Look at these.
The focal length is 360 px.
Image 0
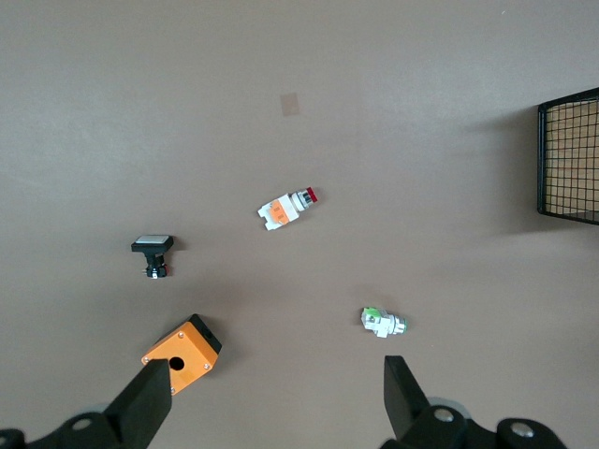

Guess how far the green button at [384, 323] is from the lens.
It's 52 centimetres away.
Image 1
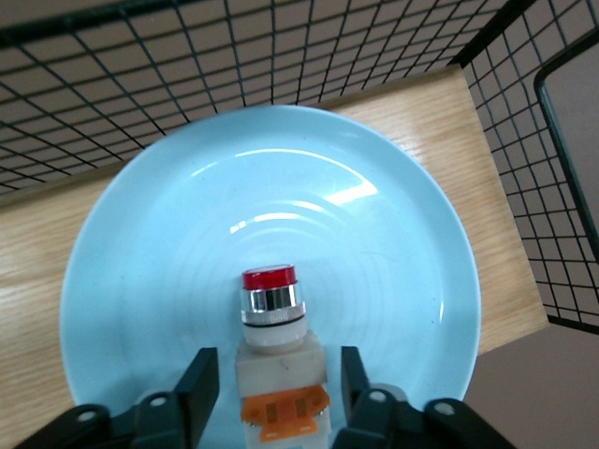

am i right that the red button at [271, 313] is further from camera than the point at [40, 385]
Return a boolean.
false
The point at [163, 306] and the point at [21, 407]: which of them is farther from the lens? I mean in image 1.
I'd go with the point at [21, 407].
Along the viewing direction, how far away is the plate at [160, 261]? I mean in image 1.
The camera is 20 centimetres from the plate at [160, 261].
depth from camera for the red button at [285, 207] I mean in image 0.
Roughly 50 centimetres.
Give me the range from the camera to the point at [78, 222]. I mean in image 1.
Close to 24 centimetres.
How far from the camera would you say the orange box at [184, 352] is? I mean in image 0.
I'd say 51 centimetres.
